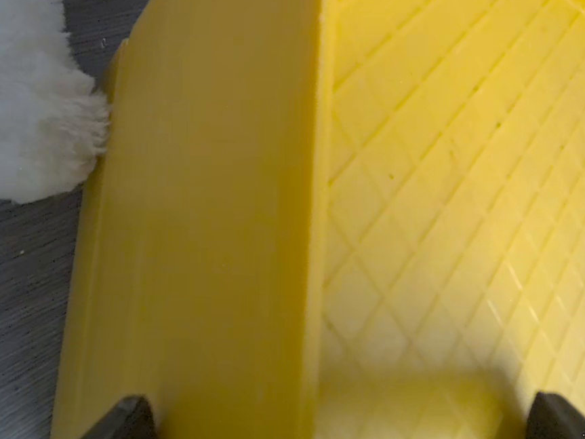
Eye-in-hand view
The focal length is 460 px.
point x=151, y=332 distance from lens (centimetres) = 12.0
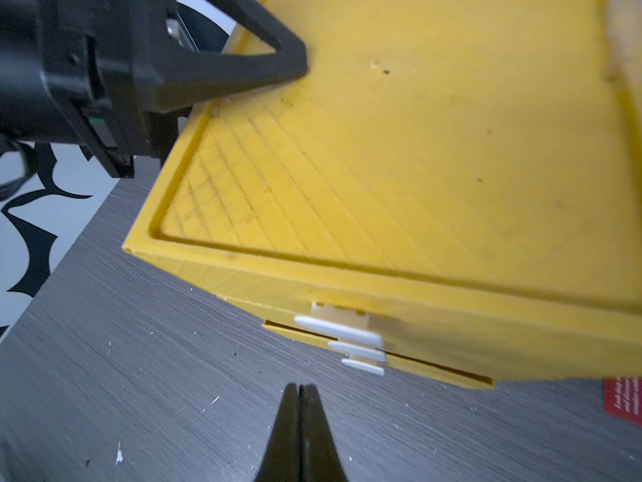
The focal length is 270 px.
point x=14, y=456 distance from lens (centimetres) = 32.4
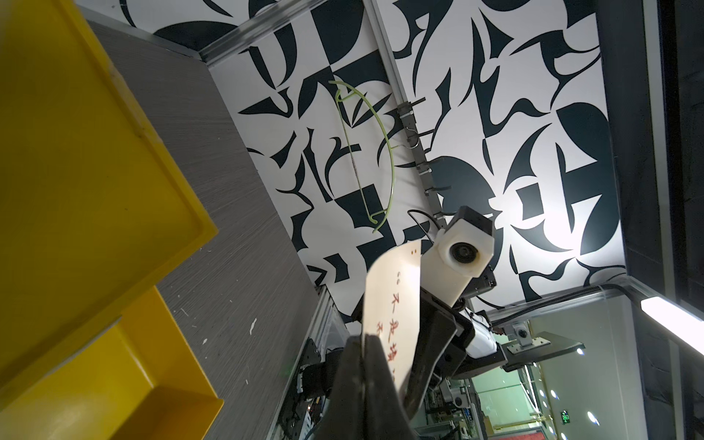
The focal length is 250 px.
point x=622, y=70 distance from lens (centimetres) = 57.7
